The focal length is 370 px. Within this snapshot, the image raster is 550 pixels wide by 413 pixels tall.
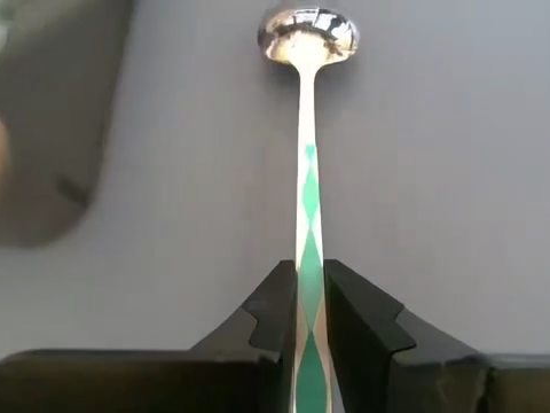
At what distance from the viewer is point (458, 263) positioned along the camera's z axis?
112mm

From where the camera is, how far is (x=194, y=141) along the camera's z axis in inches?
5.14

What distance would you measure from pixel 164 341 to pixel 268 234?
45 millimetres

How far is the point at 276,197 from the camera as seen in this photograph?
0.122 meters

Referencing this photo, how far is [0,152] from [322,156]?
0.108m

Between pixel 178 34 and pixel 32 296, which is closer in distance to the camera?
pixel 32 296

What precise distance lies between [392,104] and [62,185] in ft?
0.383

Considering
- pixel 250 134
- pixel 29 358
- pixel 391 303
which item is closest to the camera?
pixel 29 358

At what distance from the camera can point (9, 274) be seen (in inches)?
4.64

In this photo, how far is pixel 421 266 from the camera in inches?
4.41

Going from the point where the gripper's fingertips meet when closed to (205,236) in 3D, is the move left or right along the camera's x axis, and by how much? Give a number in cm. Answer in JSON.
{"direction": "left", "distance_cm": 3.2}

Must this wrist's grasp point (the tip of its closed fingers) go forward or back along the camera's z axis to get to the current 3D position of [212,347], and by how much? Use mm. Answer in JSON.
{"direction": "back", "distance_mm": 51}

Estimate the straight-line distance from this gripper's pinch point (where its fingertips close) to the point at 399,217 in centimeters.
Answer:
3.5

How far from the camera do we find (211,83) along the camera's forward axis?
138mm

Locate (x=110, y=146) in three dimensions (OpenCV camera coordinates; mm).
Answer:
(-58, -21, 131)

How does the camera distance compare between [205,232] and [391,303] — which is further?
[205,232]

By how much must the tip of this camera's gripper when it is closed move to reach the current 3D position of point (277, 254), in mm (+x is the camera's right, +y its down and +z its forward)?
(-8, -5, 6)

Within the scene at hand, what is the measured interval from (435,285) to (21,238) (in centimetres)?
13.3

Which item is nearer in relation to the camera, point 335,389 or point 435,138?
point 335,389

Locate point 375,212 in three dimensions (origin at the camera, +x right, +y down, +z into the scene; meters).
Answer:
(0.032, 0.002, 0.119)

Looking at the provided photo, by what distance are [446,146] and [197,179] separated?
0.085 metres

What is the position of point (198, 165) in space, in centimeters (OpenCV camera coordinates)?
(-2.6, -1.4, 12.7)

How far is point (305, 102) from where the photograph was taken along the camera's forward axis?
124 millimetres

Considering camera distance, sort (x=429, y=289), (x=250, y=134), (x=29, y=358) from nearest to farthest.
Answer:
(x=29, y=358), (x=429, y=289), (x=250, y=134)

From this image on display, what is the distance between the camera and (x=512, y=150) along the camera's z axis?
0.123 metres

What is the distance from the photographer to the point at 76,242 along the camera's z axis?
120mm

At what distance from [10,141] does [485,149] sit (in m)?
0.159
